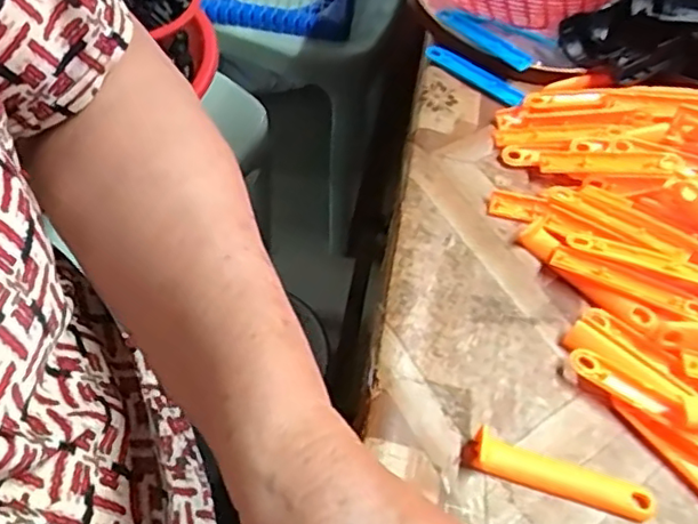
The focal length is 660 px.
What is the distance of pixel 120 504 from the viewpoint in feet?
0.848

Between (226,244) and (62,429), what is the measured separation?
8.8 centimetres

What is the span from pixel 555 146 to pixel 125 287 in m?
0.266

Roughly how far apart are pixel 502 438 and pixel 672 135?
218mm

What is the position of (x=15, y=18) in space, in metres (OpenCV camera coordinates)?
(-0.121, -0.088, 0.225)

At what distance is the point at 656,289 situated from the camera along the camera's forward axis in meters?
0.343

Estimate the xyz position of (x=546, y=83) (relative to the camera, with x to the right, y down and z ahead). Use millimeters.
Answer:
(130, -119, 440)

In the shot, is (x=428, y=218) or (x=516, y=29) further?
(x=516, y=29)

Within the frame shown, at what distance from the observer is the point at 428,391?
0.309 metres

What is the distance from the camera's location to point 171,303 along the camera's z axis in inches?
9.42

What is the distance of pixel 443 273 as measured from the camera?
350 mm

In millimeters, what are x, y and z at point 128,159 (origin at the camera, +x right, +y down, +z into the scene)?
(-91, -43, 263)

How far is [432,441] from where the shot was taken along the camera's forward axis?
0.296 m

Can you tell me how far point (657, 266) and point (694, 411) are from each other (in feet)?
0.246

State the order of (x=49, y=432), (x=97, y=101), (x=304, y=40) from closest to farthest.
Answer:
(x=49, y=432) → (x=97, y=101) → (x=304, y=40)

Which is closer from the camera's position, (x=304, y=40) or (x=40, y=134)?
(x=40, y=134)

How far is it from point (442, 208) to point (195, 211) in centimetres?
16.3

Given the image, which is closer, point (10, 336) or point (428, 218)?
point (10, 336)

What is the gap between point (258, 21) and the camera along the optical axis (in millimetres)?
917

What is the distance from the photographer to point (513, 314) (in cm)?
34.1

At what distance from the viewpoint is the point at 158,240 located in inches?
9.92

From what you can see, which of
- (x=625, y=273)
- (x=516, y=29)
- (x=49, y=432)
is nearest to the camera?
(x=49, y=432)

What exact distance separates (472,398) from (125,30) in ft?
0.740
